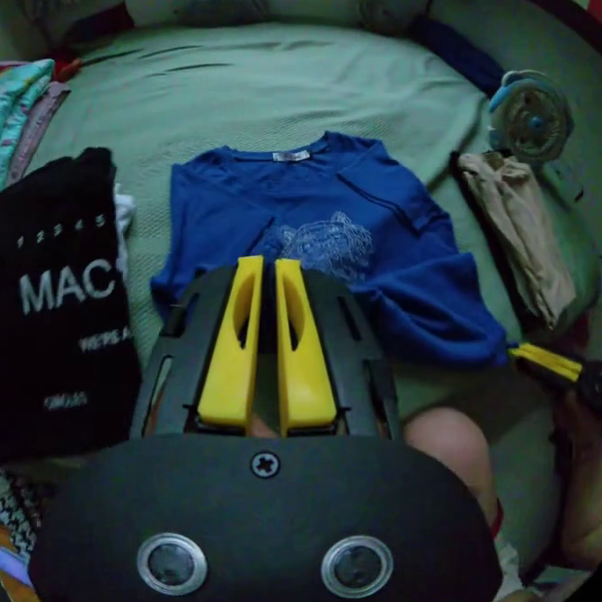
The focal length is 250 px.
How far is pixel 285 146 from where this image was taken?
40.1 cm

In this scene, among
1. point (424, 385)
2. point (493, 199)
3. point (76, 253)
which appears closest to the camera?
point (76, 253)

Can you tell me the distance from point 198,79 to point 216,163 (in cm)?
37.7

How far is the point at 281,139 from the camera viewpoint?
405mm

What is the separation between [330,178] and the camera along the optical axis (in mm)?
389

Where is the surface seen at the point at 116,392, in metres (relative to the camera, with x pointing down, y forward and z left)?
(0.108, 0.227, 0.202)

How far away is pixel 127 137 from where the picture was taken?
0.360 m

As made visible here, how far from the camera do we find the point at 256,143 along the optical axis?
1.287 ft

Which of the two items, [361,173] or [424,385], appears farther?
[361,173]

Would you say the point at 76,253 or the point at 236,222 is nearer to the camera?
the point at 76,253

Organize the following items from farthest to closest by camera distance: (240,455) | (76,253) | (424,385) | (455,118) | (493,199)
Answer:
(455,118)
(493,199)
(424,385)
(76,253)
(240,455)

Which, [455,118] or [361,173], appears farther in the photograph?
[455,118]

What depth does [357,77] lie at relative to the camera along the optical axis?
22.19 inches

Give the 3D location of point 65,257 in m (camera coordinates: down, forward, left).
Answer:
(-0.042, 0.198, 0.258)

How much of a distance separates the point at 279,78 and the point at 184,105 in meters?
0.268

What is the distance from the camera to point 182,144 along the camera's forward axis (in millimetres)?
367

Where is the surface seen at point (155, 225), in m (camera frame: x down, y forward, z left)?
(-0.106, 0.311, 0.206)

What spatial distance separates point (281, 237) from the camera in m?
0.338

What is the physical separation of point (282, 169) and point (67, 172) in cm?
31.8

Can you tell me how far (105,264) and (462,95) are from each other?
1.227 m

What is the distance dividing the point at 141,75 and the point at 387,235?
798 millimetres

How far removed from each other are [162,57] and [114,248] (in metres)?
0.785

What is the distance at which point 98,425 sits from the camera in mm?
209
